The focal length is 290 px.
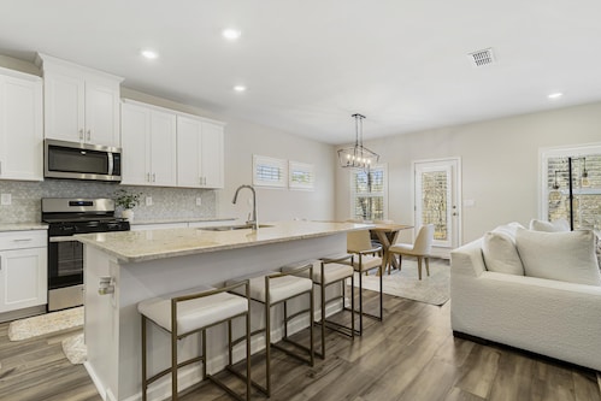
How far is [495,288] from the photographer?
247cm

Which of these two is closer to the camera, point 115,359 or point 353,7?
point 115,359

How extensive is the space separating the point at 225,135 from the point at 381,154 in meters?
3.69

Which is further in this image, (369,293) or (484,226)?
(484,226)

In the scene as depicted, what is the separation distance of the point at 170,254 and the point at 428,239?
406 cm

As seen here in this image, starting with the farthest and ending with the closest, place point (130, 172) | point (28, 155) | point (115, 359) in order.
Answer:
1. point (130, 172)
2. point (28, 155)
3. point (115, 359)

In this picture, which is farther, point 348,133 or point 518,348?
point 348,133

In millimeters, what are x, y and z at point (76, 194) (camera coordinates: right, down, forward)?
(-2724, -74, 3257)

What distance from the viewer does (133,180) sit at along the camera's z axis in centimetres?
352

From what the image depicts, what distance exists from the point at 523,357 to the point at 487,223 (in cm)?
386

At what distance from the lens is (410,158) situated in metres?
6.58

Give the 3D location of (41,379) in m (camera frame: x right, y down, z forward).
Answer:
(-1.69, 1.17, 1.74)

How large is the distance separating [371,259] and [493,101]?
3.38 m

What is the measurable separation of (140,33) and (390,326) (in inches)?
140

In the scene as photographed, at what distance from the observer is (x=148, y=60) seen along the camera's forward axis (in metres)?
3.01

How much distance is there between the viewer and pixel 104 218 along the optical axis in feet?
11.1

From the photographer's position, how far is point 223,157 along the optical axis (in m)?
4.66

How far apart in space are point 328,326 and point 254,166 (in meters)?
3.50

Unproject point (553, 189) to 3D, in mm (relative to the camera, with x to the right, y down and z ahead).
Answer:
(4058, -181, 5252)

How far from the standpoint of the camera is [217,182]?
4.52m

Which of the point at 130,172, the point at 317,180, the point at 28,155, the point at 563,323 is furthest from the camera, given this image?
the point at 317,180

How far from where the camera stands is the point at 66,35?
2.44m

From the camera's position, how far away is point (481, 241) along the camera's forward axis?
3.24 m
